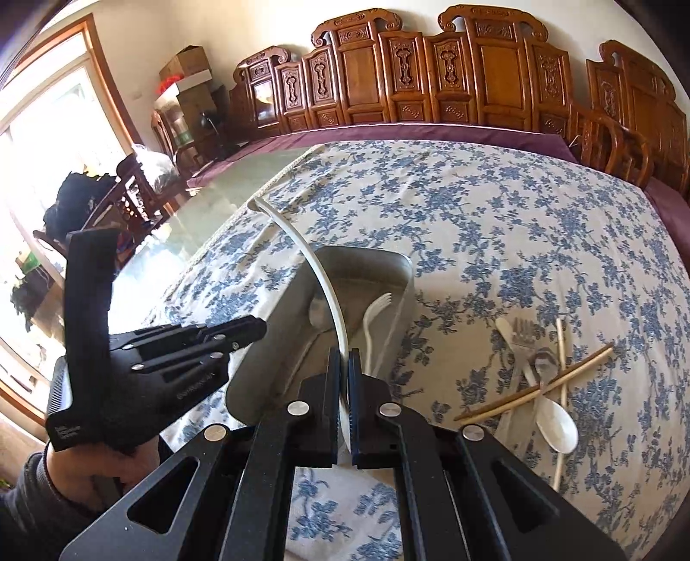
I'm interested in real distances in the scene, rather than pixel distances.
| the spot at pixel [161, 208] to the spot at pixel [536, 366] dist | 66.0 inches. |
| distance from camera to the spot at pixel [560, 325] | 8.4 inches. |
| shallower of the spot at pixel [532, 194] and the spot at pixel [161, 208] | The spot at pixel [532, 194]. |
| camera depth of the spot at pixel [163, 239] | 24.6 inches. |
